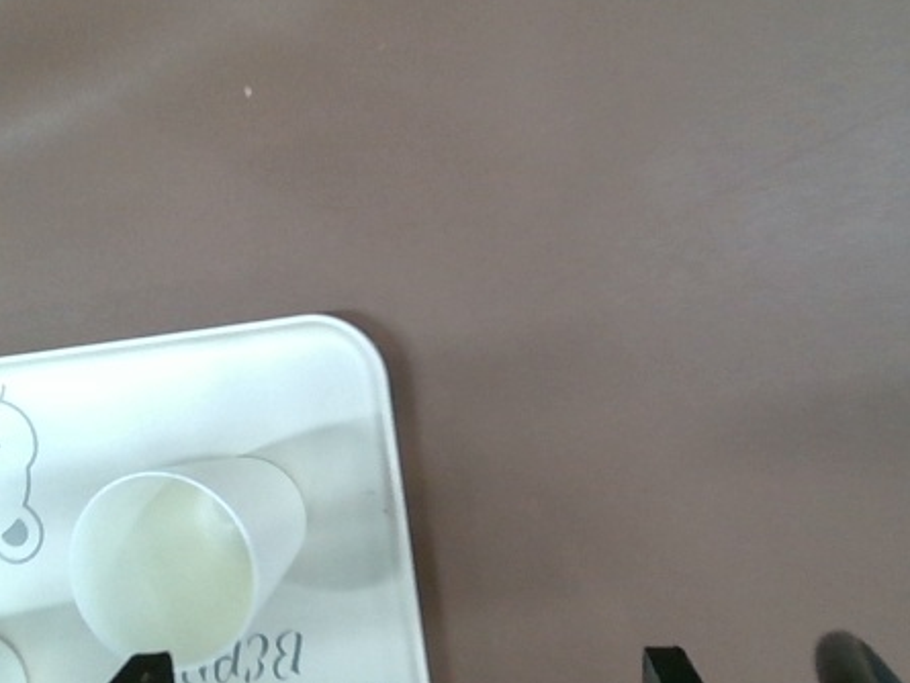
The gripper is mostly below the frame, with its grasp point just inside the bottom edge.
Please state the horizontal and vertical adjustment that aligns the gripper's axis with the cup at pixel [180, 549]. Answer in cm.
left by 11.5 cm, then down by 4.3 cm

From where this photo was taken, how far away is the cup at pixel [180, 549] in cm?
36.0 cm

